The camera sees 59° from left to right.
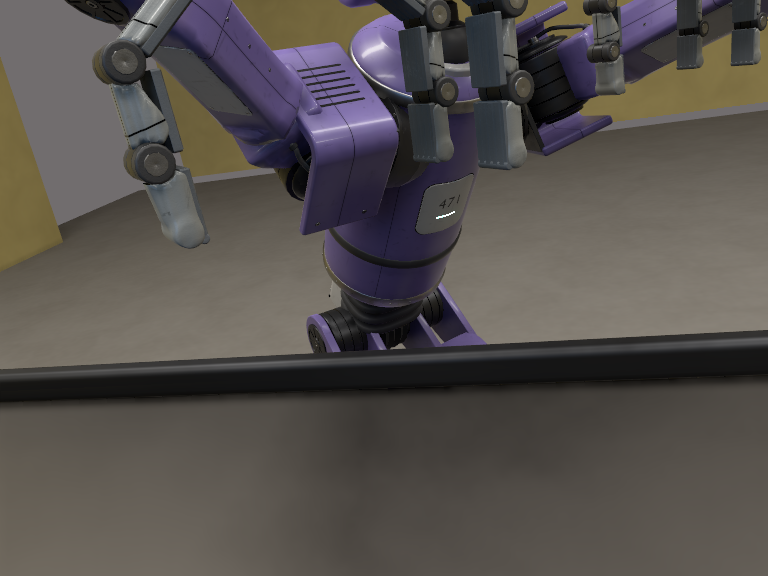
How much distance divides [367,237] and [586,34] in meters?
0.41

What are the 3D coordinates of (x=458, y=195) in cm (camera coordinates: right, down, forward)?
(10.8, -13.4, 98.5)

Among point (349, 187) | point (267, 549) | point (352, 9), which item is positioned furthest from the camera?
point (352, 9)

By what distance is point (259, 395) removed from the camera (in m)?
0.77

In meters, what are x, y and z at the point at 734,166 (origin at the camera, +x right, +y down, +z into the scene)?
(2.481, -0.860, 4.795)

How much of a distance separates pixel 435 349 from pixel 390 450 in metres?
0.13

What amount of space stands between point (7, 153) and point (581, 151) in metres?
4.97

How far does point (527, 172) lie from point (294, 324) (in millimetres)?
3125

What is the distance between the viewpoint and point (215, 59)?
605mm

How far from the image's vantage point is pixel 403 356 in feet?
2.36

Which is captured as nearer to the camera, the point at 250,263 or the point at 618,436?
the point at 618,436

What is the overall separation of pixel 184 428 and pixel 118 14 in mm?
419

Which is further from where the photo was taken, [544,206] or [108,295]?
[544,206]

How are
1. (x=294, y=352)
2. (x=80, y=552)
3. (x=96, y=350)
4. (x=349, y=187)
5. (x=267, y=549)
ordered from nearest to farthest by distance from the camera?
(x=267, y=549) < (x=80, y=552) < (x=349, y=187) < (x=294, y=352) < (x=96, y=350)

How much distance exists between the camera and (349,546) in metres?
0.52

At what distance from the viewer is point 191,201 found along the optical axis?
0.26m

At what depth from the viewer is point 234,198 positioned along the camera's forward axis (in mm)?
6841

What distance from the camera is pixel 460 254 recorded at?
3948mm

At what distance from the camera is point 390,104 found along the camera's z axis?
85.2 cm

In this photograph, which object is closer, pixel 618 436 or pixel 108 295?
pixel 618 436

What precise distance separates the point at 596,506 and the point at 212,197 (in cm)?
696.8

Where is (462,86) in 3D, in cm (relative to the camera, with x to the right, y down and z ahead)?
(9.9, -25.4, 85.4)

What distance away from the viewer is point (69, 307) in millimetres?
4239
